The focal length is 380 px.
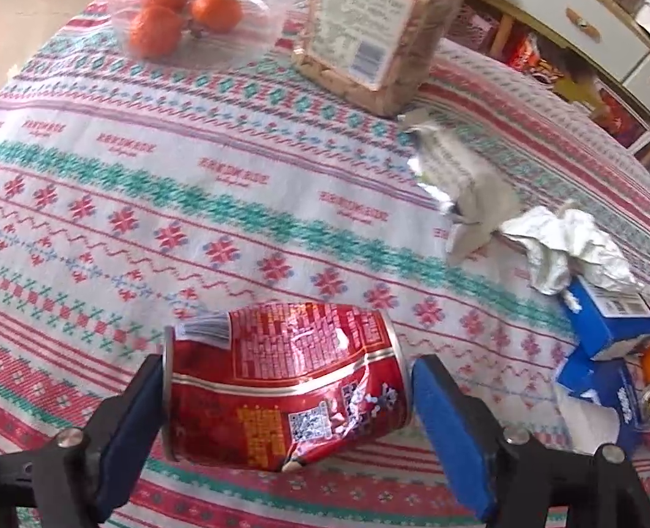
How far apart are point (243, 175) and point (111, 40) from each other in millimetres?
183

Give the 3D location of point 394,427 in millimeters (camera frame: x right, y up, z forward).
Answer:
(24, -54, 116)

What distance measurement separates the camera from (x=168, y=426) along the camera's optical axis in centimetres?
9.8

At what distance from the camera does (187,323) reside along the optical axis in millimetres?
116

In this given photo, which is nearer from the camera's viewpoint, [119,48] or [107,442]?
[107,442]

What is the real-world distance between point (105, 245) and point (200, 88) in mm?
124

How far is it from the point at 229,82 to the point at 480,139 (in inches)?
7.45

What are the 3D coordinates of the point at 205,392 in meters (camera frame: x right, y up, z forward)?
(-0.035, -0.039, 0.104)

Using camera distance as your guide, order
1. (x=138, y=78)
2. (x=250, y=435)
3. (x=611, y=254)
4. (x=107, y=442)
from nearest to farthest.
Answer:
(x=107, y=442)
(x=250, y=435)
(x=611, y=254)
(x=138, y=78)

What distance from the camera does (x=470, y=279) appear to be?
0.212 metres

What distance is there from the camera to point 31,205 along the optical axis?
16.6 centimetres

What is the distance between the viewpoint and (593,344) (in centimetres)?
19.4

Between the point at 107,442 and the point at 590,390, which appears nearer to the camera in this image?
the point at 107,442

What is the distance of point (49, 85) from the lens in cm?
20.2

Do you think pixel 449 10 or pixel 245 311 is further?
pixel 449 10

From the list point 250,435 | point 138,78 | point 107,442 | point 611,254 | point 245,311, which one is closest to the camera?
point 107,442

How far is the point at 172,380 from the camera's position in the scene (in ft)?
0.336

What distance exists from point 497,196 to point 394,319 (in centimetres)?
10.7

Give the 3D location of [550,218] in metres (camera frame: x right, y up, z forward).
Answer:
(0.141, 0.028, 0.203)

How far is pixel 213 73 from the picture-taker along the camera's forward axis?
0.756ft

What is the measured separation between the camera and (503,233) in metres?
0.220

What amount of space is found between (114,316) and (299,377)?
103 millimetres

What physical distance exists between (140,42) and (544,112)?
0.371m
